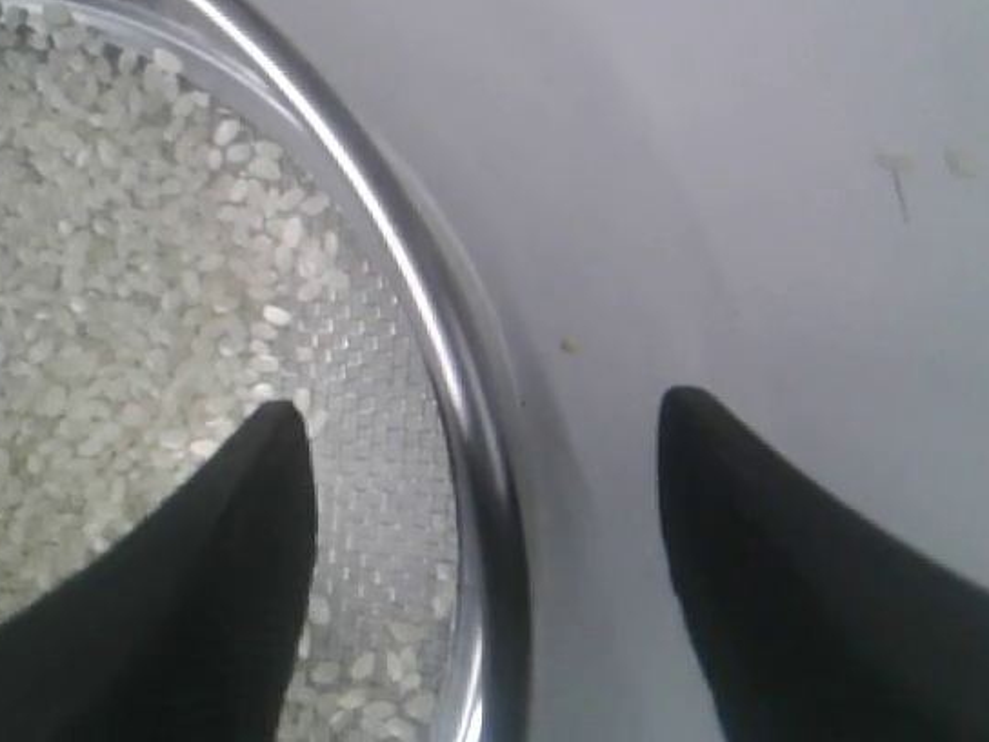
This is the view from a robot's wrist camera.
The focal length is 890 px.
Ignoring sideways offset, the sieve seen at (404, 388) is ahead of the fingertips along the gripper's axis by 2.5cm.
